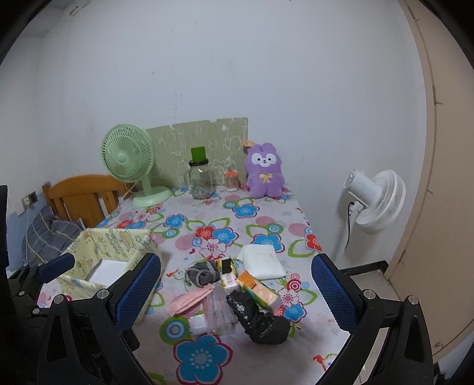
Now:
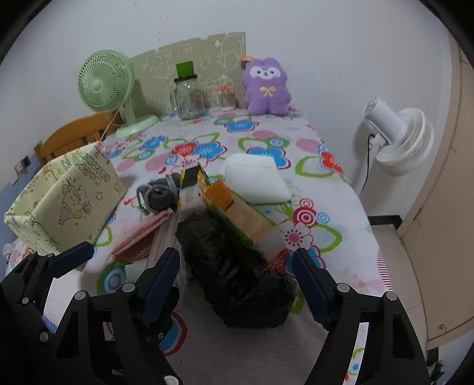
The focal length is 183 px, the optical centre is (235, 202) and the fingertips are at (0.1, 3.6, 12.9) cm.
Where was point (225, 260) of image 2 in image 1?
[254, 312]
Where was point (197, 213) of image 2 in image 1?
[236, 290]
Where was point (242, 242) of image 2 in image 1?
[262, 303]
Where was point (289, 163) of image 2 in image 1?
[283, 247]
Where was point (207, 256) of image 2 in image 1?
[246, 311]
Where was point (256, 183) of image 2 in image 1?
[263, 266]
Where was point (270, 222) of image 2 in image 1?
[273, 290]
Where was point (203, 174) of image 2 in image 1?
[233, 264]
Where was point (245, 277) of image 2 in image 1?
[265, 320]
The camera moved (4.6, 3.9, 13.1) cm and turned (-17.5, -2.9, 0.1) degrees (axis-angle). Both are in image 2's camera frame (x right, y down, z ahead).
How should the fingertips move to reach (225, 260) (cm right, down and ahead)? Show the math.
In image 1: (254, 312)
Lens distortion: too large to triangulate
Estimated depth ≈ 12.0 cm
Right of the camera = (x - centre x) · depth / focal length = (225 - 235) · 12.0 / 183 = -0.7 cm
Down from the camera = (y - centre y) · depth / focal length = (260 - 202) · 12.0 / 183 = 3.8 cm
Offset = (right, down, depth) - fingertips = (-0.7, 3.8, 12.0) - (0.1, 3.6, 12.9) = (-0.8, 0.2, -0.9) cm
Is that point where the fingertips would close? yes
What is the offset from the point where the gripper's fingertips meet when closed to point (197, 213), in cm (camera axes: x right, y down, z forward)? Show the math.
In image 1: (236, 290)
Lens distortion: small
Without the rotation = (236, 290) rotated by (17.5, 2.9, -0.1) degrees = (245, 228)
Parallax in x = 245 - 197 = 48 px
Pixels from centre = 245 - 235 = 10 px
Depth = (focal length · move right - pixels from centre · move ahead) / parallax = (183 · 4.6 - 10 · 13.1) / 48 = (841.8 - 131) / 48 = 710.8 / 48 = 14.8 cm
Right of the camera = (x - centre x) · depth / focal length = (197 - 235) · 14.8 / 183 = -3.1 cm
Down from the camera = (y - centre y) · depth / focal length = (213 - 202) · 14.8 / 183 = 0.9 cm
Offset = (right, down, depth) - fingertips = (-3.1, 0.9, 14.8) - (0.1, 3.6, 12.9) = (-3.2, -2.7, 1.9) cm
Is that point where the fingertips would close? no
